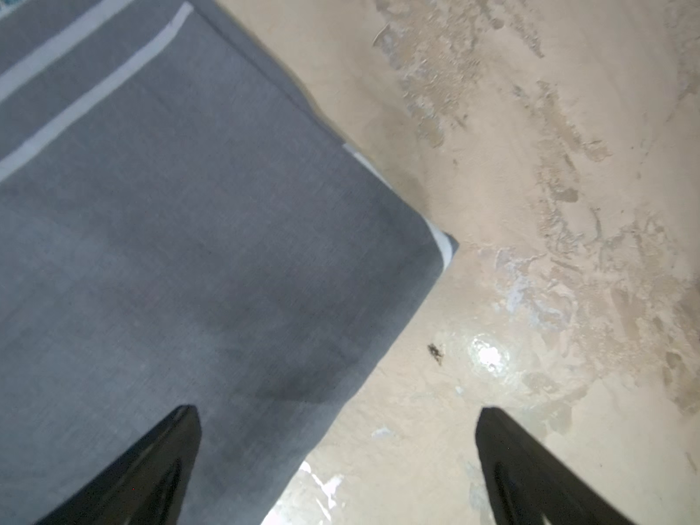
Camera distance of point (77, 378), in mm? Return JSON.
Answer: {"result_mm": 123}
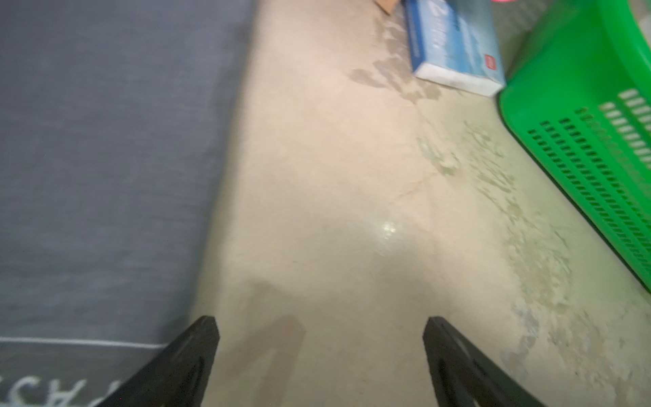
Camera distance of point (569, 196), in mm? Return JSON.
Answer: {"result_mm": 252}
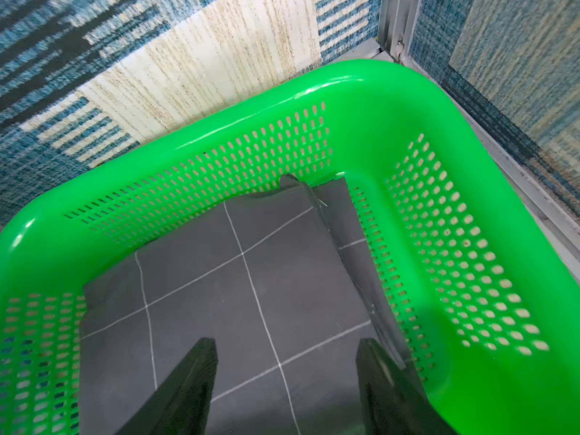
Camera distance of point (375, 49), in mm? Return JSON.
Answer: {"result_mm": 326}
